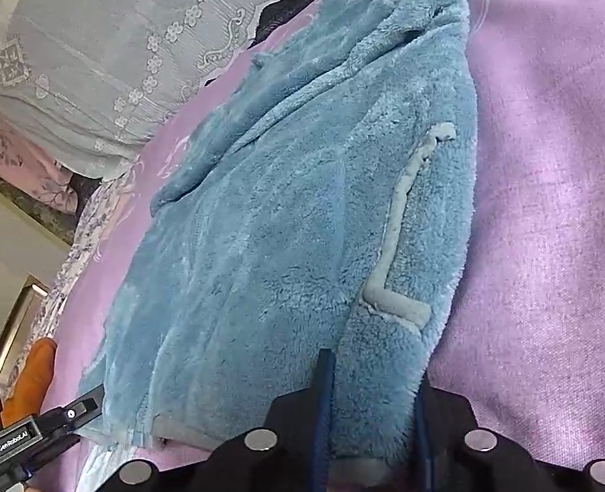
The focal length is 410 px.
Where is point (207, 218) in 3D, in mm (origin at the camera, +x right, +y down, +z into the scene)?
(-62, -18, 263)

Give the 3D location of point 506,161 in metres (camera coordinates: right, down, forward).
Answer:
(0.067, -0.029, 0.125)

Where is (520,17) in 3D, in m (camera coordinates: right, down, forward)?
(0.108, -0.121, 0.170)

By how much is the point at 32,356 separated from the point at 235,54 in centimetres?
68.0

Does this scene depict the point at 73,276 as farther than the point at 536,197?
Yes

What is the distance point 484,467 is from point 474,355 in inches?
1.54

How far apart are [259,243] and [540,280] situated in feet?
0.400

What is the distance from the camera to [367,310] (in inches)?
4.68

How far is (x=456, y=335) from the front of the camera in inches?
4.20

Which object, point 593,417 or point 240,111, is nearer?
point 593,417

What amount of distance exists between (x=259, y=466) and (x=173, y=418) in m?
0.108

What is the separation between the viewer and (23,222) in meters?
1.642

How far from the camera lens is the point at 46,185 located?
5.004ft

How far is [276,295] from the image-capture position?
0.154 meters

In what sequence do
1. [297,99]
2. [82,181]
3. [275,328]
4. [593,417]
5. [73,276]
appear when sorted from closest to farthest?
[593,417] < [275,328] < [297,99] < [73,276] < [82,181]

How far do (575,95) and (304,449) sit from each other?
139 mm

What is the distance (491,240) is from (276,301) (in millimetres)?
78

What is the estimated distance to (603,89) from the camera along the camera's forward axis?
0.346 feet

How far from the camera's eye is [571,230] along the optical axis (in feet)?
0.308

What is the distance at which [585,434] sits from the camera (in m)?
0.067

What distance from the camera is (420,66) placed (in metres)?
0.188

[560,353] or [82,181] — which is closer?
[560,353]

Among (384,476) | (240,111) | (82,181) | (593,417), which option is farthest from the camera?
(82,181)
